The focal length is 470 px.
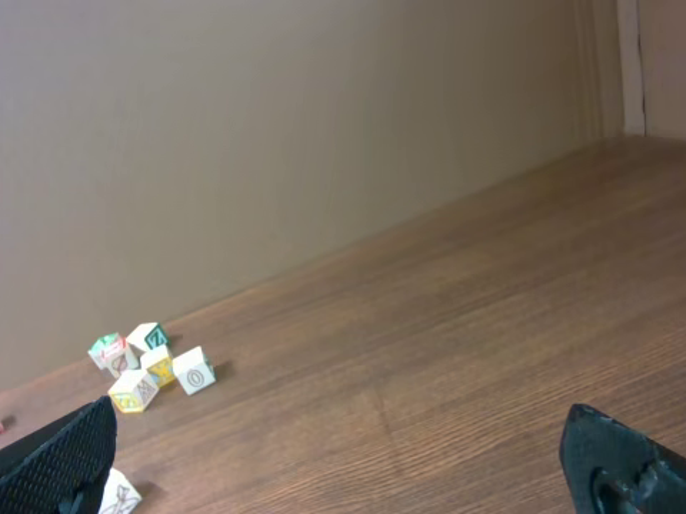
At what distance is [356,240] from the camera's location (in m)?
0.66

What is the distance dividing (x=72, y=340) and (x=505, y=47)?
697mm

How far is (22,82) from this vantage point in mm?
505

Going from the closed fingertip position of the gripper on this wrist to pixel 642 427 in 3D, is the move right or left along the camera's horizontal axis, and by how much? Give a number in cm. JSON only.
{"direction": "right", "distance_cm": 17.8}

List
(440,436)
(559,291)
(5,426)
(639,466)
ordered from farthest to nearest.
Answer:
(5,426), (559,291), (440,436), (639,466)

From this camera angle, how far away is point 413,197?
0.65 m

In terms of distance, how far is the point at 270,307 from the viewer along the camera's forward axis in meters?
0.56

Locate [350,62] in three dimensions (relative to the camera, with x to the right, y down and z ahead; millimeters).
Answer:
(10, -242, 574)

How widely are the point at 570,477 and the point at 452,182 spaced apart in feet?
1.95

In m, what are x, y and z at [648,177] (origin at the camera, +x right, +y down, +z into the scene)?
(0.353, -0.092, 0.534)

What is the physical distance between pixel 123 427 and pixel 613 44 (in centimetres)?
77.2

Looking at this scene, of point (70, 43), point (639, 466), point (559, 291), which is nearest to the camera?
point (639, 466)

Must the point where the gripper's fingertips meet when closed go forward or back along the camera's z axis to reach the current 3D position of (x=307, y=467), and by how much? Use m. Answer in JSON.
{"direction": "forward", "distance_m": 0.235}

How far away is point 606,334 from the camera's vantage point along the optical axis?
0.35m

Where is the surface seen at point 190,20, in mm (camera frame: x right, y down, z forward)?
(-173, -269, 521)

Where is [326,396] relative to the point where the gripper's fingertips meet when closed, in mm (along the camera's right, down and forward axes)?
(-13, 83, 297)

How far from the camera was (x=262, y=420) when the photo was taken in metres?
0.39

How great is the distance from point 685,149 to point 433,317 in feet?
1.33

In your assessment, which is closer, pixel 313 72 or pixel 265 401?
pixel 265 401

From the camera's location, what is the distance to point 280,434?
36.8 cm

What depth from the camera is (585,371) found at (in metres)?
0.32

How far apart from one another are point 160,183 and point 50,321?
23.9cm

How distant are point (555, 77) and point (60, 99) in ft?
2.06

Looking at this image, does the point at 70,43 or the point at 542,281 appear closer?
the point at 542,281

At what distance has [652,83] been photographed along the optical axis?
2.008ft

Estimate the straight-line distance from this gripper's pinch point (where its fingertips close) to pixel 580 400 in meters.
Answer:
0.27
